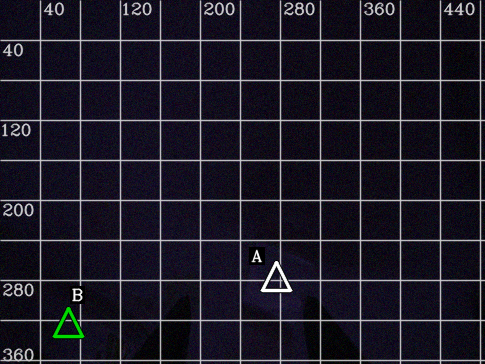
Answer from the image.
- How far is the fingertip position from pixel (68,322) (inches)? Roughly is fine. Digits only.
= 9
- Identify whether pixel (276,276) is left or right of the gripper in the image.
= right
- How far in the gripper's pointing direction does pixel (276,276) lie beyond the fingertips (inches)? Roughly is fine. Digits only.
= 1
